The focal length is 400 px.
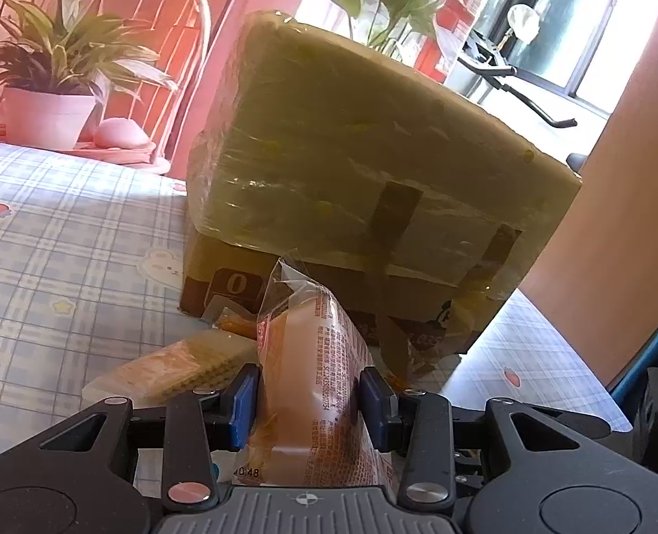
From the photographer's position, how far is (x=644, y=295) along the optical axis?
487 millimetres

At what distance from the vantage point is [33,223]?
28.5 centimetres

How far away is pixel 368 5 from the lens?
578mm

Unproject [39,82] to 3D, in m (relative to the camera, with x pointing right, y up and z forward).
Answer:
(-0.376, 0.249, 0.389)

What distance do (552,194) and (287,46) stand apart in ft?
0.774

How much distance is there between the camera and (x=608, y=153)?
0.574 m

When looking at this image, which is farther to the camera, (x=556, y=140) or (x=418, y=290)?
(x=556, y=140)

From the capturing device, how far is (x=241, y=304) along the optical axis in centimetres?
29.0

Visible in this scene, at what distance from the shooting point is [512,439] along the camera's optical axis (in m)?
0.075

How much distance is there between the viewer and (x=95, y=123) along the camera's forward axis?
0.478 metres

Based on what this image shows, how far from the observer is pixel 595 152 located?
60.1cm

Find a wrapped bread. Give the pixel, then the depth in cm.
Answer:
(309, 377), 12.4 cm

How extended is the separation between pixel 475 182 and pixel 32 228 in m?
0.360

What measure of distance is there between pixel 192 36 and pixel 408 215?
0.429 metres

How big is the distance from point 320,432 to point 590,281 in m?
0.653

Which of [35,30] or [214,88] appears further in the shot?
[214,88]

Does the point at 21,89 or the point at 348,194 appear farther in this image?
the point at 21,89

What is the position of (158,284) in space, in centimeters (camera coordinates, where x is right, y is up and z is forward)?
(-13.5, -1.3, 30.1)
